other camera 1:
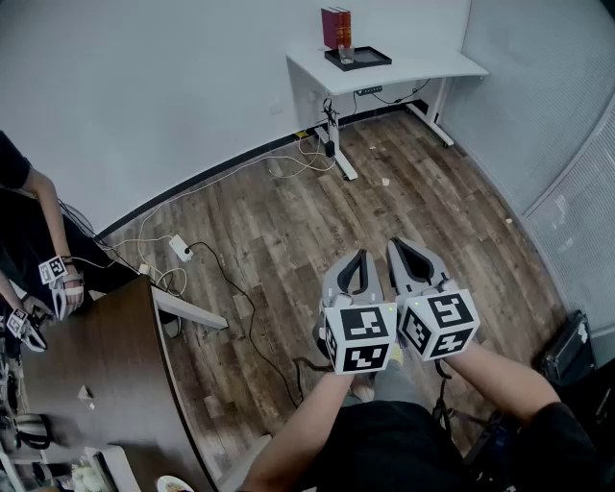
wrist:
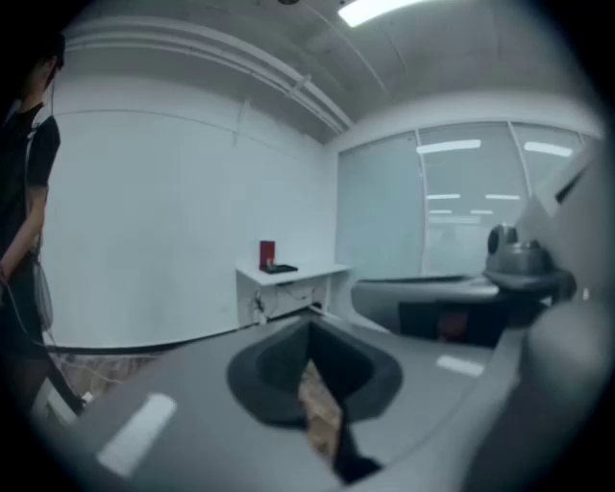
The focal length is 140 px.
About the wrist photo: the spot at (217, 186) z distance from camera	1.1m
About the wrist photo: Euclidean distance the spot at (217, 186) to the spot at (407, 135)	2.1m
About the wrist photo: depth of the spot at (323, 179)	2.1m
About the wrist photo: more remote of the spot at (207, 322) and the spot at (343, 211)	The spot at (343, 211)
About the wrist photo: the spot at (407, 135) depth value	1.2m
